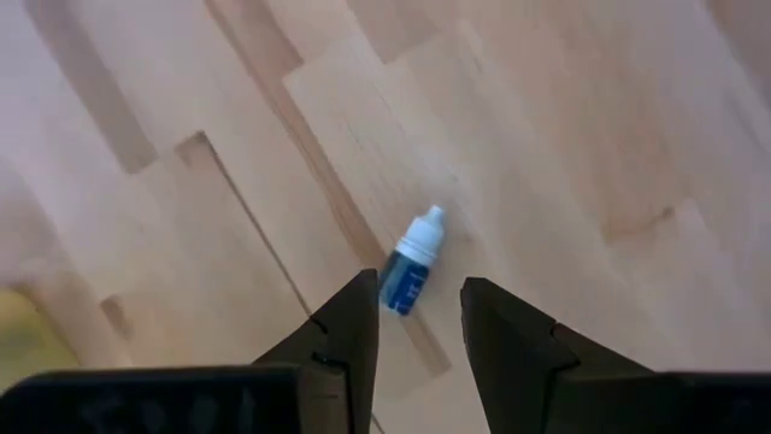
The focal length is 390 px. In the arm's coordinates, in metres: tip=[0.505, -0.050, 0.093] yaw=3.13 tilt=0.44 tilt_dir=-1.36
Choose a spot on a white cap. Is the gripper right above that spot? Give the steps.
White cap: at (418, 245)
Spot straight below the gripper: (427, 276)
Gap right in the image ~ -0.003 m
Gap up in the image ~ 0.013 m
Image right, in the arm's axes = (cos(yaw), sin(yaw)) = (cos(3.13), sin(3.13)) = (-1.000, 0.012)
Image up, in the arm's axes = (-sin(yaw), cos(yaw)) = (-0.012, -1.000)
Move = gap right * image right + gap up * image up = -0.003 * (-1.000, 0.012) + 0.013 * (-0.012, -1.000) = (0.003, -0.013) m
Goal = tip + move = (0.505, -0.050) + (0.003, -0.013) = (0.508, -0.063) m
Distance to move = sqrt(0.003**2 + (-0.013)**2) = 0.013 m
Lined up (within 0.02 m)? 0.013 < 0.02, so yes
